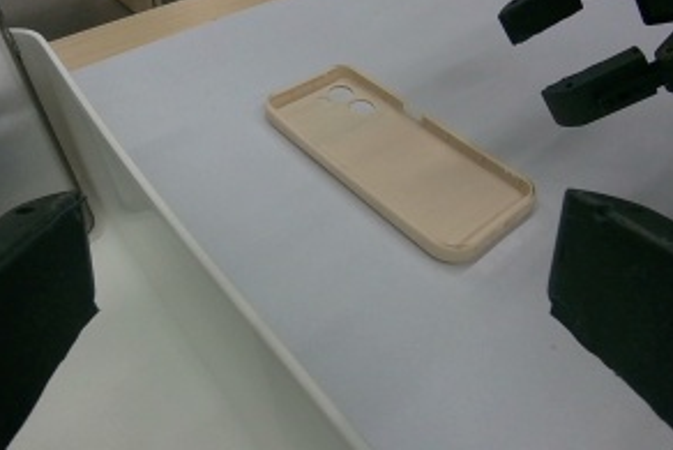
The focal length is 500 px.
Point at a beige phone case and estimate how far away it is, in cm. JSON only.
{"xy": [434, 185], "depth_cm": 29.7}
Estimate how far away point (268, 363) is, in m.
0.134
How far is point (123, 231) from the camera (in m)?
0.246
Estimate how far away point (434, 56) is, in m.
0.405
